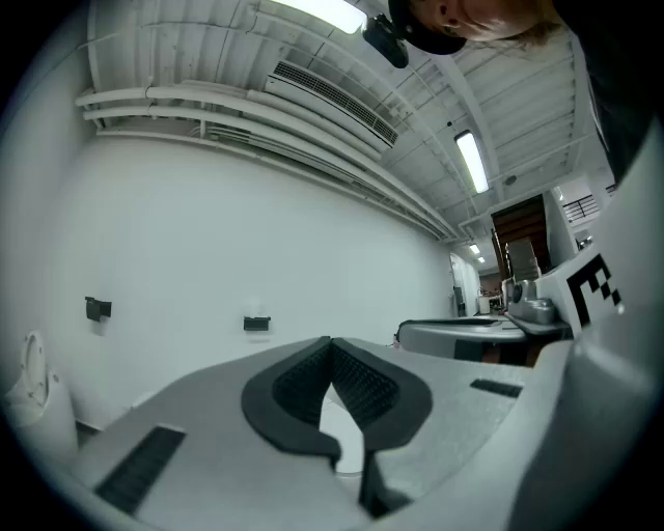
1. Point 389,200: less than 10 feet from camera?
yes
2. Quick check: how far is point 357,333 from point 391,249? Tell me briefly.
From point 357,333 to point 391,249 it is 4.2 feet.
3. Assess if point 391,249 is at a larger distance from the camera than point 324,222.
yes
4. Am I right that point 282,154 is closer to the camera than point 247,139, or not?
no
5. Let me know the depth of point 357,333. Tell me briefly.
Point 357,333 is at a depth of 4.7 feet.
